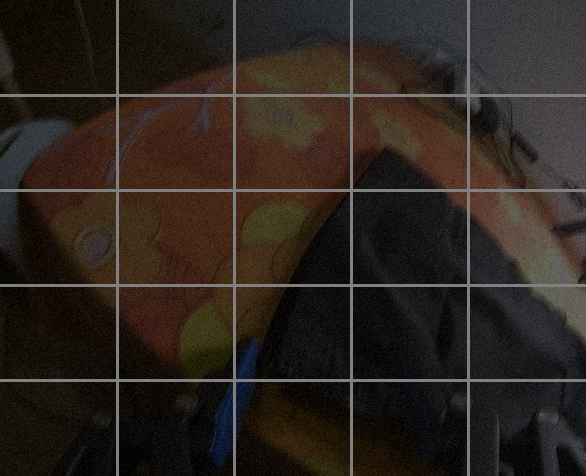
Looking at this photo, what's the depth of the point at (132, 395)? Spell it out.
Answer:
thirty-five centimetres
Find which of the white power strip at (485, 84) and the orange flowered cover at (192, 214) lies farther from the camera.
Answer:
the white power strip
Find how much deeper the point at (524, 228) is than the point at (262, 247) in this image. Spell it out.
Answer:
seventeen centimetres
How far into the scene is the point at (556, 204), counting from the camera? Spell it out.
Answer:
forty-eight centimetres
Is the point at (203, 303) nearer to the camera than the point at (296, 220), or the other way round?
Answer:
the point at (203, 303)
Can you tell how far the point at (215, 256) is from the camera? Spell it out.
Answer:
fourteen centimetres
